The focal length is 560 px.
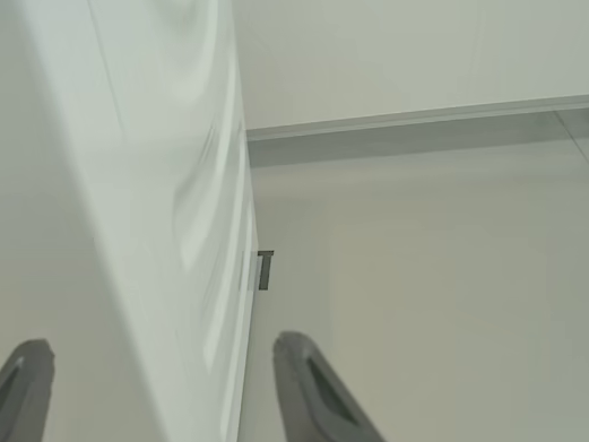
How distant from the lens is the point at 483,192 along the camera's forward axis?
86.2 cm

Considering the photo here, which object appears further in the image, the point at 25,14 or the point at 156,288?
the point at 156,288

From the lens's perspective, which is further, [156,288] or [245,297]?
[245,297]

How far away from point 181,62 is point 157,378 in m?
0.191

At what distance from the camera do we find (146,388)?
0.877ft

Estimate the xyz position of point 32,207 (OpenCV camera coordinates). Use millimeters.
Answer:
(-99, -6, 200)

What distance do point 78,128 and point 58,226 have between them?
41mm

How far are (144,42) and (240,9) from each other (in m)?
0.554

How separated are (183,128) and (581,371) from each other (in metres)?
0.480

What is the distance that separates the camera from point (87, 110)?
0.200 metres

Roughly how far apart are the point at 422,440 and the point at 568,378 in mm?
162

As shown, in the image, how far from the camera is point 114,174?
0.225m

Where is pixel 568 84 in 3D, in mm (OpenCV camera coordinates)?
(365, -184, 886)

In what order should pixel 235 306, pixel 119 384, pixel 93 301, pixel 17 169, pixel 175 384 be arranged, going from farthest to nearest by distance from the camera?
1. pixel 235 306
2. pixel 175 384
3. pixel 119 384
4. pixel 93 301
5. pixel 17 169

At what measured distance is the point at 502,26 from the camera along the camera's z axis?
0.833 m

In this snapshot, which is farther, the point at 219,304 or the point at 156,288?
the point at 219,304

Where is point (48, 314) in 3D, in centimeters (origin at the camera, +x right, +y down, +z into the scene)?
(-11.0, 4.2, 23.5)

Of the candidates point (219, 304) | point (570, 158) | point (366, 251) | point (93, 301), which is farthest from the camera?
point (570, 158)

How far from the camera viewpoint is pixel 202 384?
1.240ft

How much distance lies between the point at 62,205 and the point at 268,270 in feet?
1.845

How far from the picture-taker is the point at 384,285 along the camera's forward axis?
28.34 inches

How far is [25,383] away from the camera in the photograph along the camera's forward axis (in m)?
0.083

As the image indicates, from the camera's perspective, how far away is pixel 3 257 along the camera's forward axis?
215 millimetres
